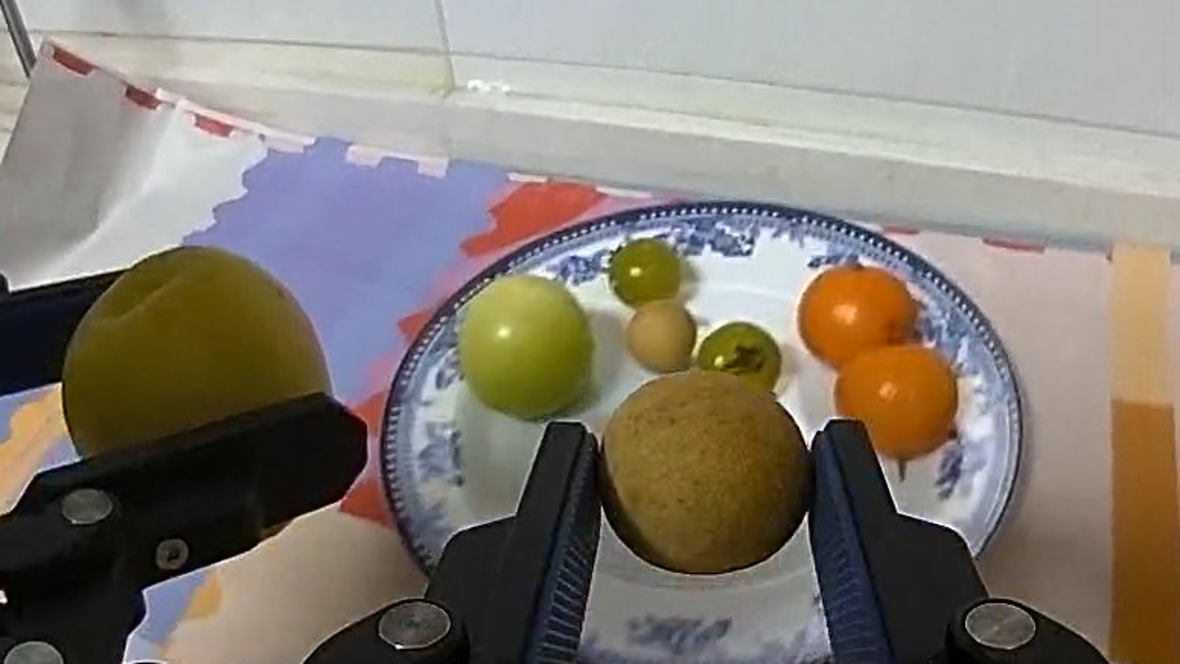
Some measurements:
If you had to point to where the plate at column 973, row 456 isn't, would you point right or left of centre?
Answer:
left
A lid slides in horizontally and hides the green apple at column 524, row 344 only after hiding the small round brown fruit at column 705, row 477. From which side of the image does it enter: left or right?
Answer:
right
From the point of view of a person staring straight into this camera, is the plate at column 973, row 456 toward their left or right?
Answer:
left
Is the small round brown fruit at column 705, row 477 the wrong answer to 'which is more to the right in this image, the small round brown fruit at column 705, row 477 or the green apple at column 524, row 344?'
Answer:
no
